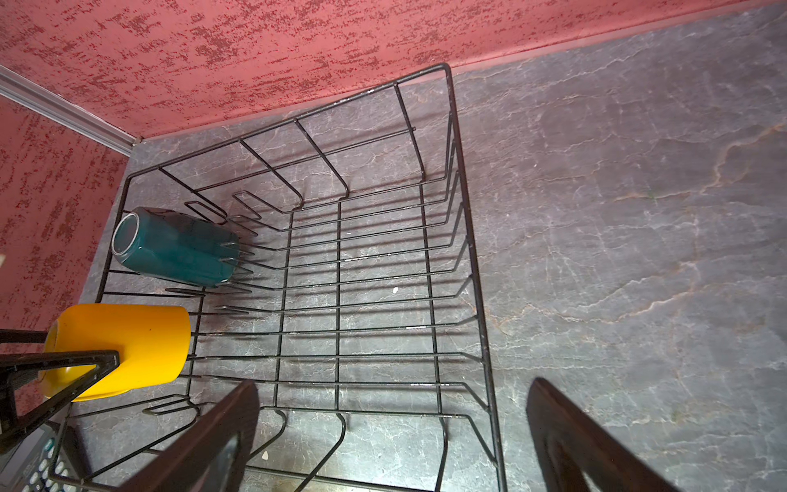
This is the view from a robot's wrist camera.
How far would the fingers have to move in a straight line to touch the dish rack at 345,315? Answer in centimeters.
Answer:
about 25.5 centimetres
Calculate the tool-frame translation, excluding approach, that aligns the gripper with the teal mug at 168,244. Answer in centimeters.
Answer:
left 25.2 centimetres, down 5.5 centimetres
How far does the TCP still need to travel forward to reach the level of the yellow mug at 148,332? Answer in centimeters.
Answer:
about 15.1 centimetres
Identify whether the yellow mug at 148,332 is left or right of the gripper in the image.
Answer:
left
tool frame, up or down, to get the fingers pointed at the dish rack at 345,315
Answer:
down
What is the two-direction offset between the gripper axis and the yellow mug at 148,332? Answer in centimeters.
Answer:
left 25.1 centimetres, down 11.9 centimetres
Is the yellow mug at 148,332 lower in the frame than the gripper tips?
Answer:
no
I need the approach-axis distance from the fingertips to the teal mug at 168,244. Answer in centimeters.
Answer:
about 21.2 centimetres
